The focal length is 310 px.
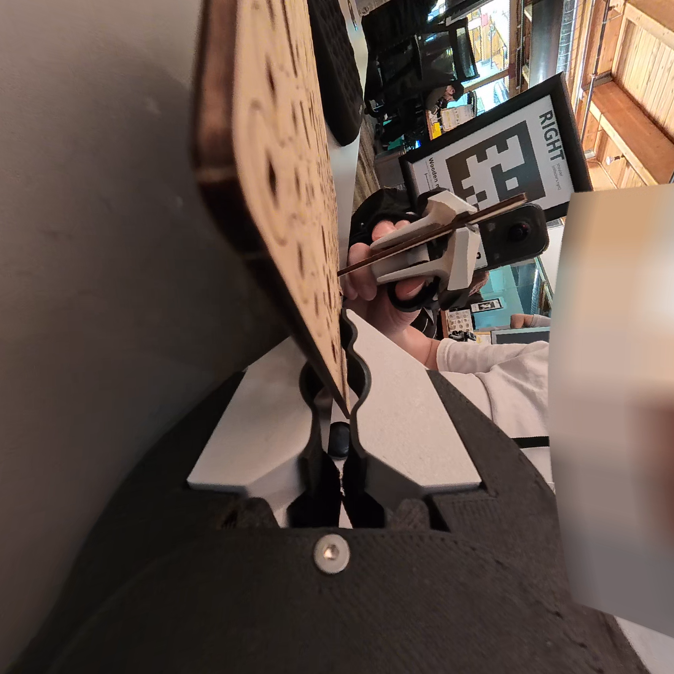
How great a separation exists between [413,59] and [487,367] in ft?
6.674

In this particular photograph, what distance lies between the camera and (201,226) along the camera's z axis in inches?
4.31

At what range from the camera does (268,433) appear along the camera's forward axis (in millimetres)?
75

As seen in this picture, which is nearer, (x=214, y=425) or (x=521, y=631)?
(x=521, y=631)

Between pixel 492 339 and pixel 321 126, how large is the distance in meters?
1.656

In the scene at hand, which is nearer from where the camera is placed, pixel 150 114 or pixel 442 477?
pixel 442 477

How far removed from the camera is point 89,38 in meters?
0.084

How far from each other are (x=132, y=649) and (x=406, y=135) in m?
4.725

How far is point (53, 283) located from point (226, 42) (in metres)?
0.061

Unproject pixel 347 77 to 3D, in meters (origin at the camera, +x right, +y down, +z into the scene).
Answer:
(0.009, -0.225, 0.269)

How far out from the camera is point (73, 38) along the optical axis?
0.262ft

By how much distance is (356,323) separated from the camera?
0.392 feet

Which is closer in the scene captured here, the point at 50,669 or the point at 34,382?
the point at 50,669

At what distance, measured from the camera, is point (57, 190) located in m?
0.071

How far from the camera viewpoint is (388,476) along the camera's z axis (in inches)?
2.62

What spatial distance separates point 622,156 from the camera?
180.83 inches

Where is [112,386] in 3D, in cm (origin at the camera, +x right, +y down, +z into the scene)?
(-5.4, 1.2, 7.4)

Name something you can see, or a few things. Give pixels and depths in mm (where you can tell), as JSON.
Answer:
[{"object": "framed marker sign", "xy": [501, 153], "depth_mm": 614}, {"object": "sheet", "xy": [283, 173]}]
